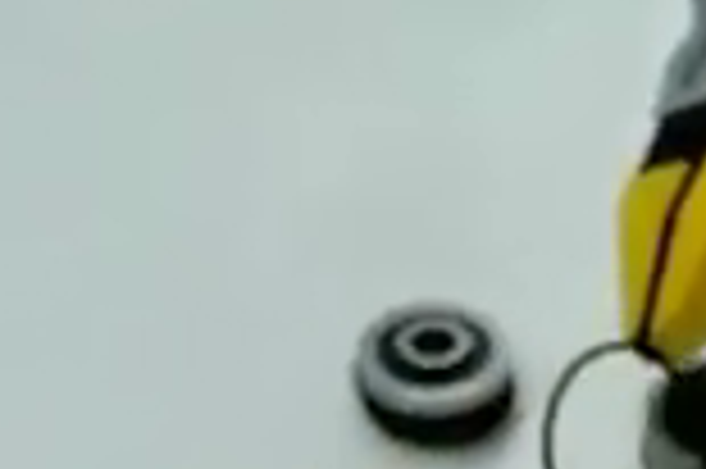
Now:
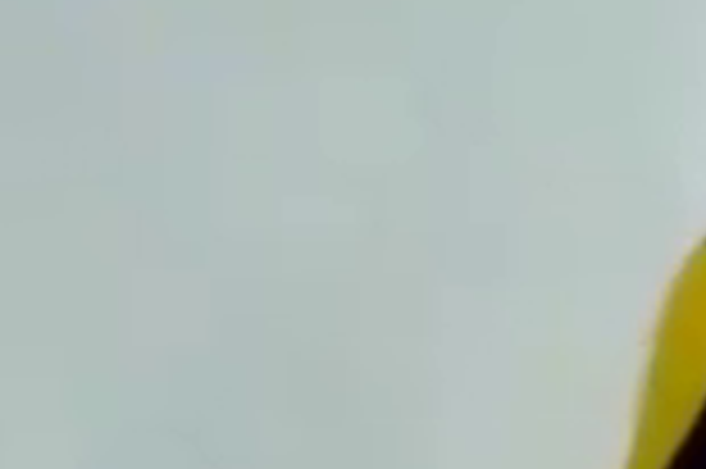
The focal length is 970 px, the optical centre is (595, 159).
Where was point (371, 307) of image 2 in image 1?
[321, 228]
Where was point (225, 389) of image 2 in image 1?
[233, 268]
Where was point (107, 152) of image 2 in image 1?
[150, 146]
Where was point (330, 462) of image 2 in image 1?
[293, 300]
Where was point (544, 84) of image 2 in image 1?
[440, 110]
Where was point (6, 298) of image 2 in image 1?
[89, 225]
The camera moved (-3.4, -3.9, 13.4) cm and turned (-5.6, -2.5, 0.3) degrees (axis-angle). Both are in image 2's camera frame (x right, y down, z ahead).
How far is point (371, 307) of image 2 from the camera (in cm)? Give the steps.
In image 1: (321, 228)
Lens distortion: too large to triangulate
Estimated depth ≈ 19.8 cm
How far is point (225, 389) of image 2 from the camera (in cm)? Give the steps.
In image 1: (233, 268)
Lens distortion: too large to triangulate
Estimated depth ≈ 17.7 cm
